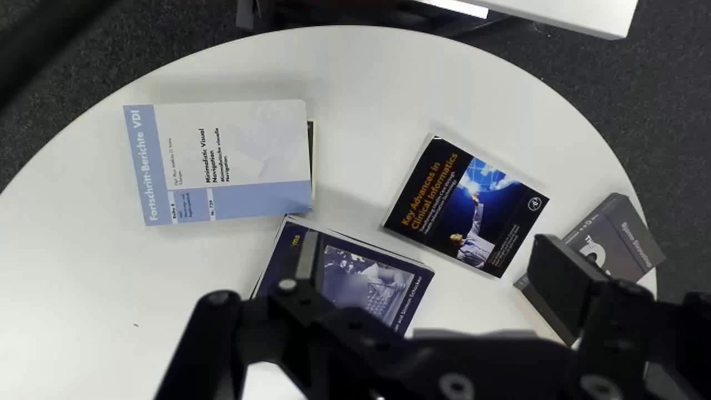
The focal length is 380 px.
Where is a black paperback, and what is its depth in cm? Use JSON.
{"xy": [467, 209], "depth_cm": 58.4}
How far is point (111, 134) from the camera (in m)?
0.474
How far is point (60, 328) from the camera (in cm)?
52.1
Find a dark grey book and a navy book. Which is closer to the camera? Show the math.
Dark grey book: at (627, 239), depth ≈ 63.8 cm
Navy book: at (370, 278), depth ≈ 53.2 cm
Comparison: 53.2 < 63.8
Closer to the camera: navy book
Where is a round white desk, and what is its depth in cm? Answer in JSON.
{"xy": [360, 61], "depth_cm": 50.8}
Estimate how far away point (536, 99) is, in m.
0.568
